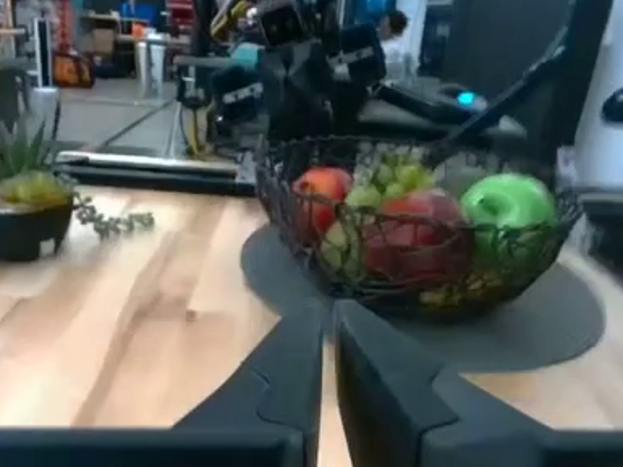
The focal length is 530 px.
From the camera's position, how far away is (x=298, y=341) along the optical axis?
0.276ft

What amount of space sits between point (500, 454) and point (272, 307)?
45.7cm

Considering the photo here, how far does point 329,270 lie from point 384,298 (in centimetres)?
5.8

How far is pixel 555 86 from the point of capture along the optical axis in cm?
73.2

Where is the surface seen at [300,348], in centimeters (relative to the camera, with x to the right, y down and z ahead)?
(-0.2, 1.8, 8.1)

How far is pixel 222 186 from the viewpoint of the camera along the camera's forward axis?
79.5 cm

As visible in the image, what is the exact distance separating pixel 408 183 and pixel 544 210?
0.117m

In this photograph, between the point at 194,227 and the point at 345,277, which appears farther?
the point at 194,227

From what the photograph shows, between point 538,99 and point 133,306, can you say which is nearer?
point 133,306

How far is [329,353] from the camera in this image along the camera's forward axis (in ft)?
0.307

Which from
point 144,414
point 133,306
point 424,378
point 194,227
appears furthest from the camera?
point 194,227

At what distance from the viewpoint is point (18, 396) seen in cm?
35.5

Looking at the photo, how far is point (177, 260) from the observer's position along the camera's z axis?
22.34 inches

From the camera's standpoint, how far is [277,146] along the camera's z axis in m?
0.689

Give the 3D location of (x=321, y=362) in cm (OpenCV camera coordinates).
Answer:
(0.1, 1.9, 7.6)

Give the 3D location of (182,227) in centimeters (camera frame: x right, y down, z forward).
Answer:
(-16.7, -0.8, 66.7)

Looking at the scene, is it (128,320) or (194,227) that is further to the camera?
(194,227)

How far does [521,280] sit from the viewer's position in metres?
0.467

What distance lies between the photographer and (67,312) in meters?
0.452

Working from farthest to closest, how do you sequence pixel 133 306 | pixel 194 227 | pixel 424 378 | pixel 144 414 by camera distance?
pixel 194 227, pixel 133 306, pixel 144 414, pixel 424 378

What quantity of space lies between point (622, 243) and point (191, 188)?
2.170ft

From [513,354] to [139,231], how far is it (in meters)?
0.436

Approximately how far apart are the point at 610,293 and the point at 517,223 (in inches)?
9.43
